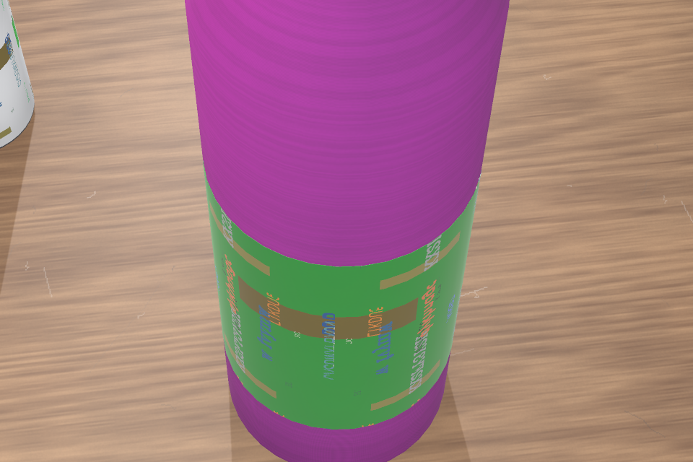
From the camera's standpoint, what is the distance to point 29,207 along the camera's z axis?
0.623 m

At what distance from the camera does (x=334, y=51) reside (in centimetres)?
35.6

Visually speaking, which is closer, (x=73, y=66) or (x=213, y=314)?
(x=213, y=314)

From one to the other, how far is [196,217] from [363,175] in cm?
24.3

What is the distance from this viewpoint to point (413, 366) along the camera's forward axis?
1.646 ft

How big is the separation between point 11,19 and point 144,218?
100 millimetres

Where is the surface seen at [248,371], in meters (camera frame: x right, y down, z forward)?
(-0.035, 0.051, 0.518)

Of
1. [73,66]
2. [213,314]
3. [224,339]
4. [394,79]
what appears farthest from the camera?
[73,66]

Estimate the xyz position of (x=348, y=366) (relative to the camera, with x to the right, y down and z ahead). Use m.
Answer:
(0.001, 0.045, 0.484)

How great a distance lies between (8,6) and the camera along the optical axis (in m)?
0.592

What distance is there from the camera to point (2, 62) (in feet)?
1.964

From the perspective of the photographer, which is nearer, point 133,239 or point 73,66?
point 133,239

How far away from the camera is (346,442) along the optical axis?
1.760 feet

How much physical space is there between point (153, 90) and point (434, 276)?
0.247 metres

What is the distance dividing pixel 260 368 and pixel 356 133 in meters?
0.156

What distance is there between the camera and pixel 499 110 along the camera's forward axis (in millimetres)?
656

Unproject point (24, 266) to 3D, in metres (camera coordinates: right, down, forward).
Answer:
(-0.136, 0.015, 0.607)

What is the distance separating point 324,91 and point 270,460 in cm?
23.7

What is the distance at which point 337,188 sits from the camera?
1.292 ft

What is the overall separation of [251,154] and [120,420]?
0.686ft

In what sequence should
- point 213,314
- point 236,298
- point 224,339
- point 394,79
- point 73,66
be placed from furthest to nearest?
point 73,66, point 213,314, point 224,339, point 236,298, point 394,79

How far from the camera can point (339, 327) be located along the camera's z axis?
0.460m

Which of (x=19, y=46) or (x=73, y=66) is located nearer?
(x=19, y=46)
